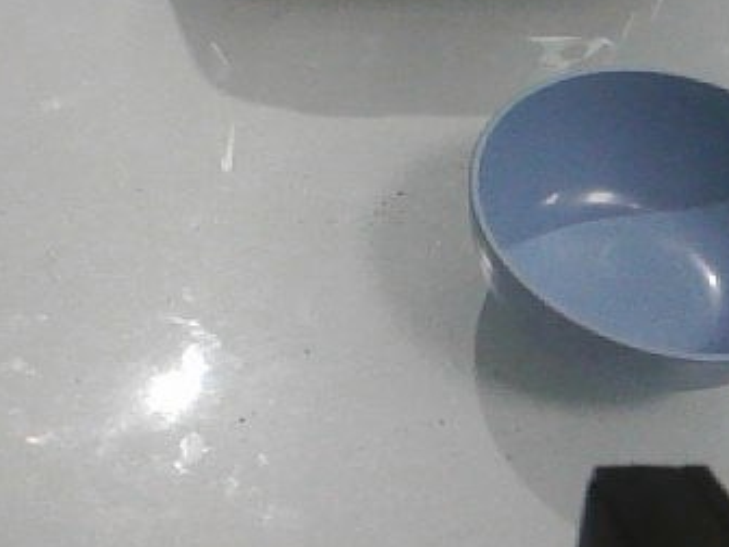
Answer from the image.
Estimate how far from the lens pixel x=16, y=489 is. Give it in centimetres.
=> roughly 35 cm
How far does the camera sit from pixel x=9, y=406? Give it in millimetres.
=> roughly 370 mm
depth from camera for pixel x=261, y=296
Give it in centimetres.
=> roughly 41 cm
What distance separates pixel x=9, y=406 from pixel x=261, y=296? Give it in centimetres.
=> roughly 10 cm
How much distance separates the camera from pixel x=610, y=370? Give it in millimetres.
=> roughly 362 mm
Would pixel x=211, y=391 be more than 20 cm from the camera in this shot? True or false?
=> true
